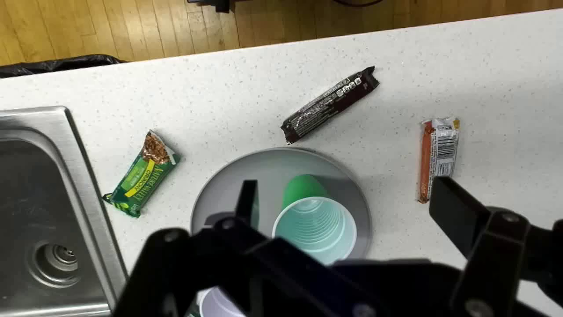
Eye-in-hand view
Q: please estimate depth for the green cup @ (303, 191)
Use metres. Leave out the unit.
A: 0.390
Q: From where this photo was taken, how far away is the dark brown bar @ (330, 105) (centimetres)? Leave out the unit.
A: 40.0
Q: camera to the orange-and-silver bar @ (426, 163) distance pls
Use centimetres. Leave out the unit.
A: 43.5
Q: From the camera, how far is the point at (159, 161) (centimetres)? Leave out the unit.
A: 42.7
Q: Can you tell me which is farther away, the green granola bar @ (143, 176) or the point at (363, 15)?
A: point at (363, 15)
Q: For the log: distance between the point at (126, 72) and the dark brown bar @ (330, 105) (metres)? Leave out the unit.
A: 0.262
